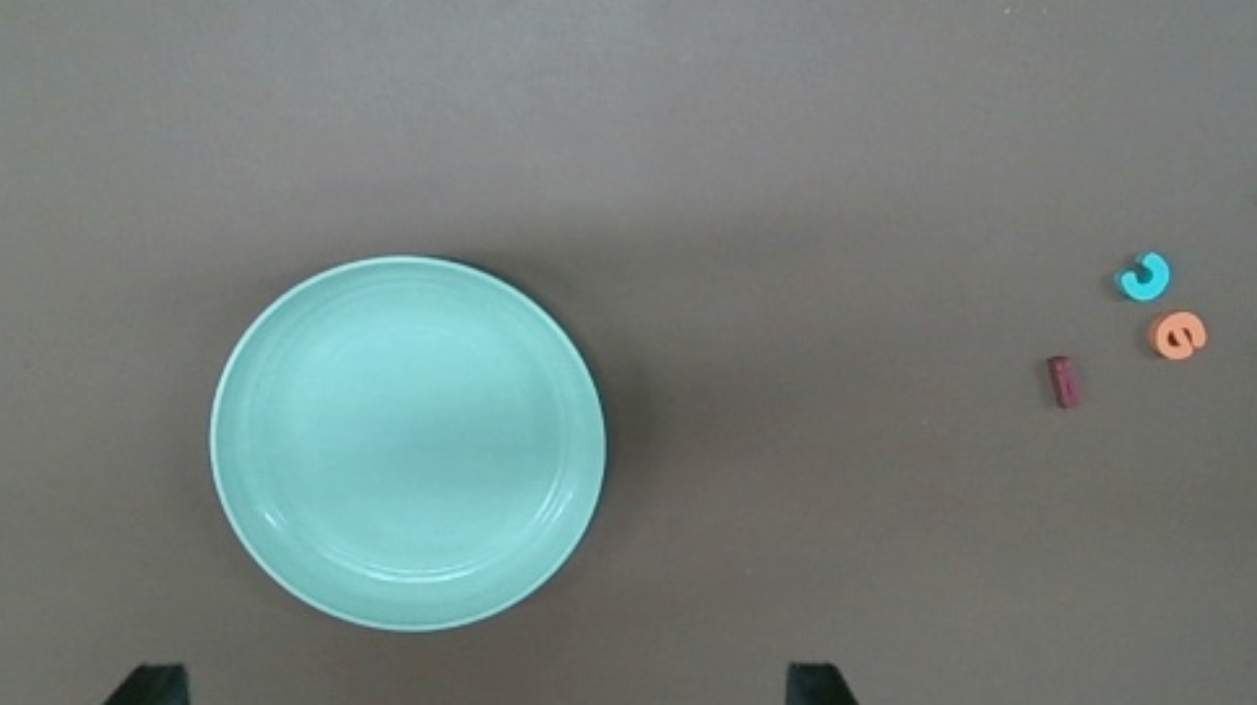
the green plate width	19.7 cm
